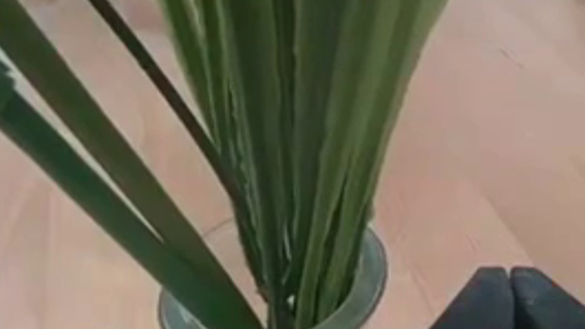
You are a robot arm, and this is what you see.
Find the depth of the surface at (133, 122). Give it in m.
0.414 m.

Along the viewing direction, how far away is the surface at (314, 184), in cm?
I'd say 9.6 cm.

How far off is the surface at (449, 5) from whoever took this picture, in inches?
About 18.4 in.

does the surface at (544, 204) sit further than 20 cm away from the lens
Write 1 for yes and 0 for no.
1

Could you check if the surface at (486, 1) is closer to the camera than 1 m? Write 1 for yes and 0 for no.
1

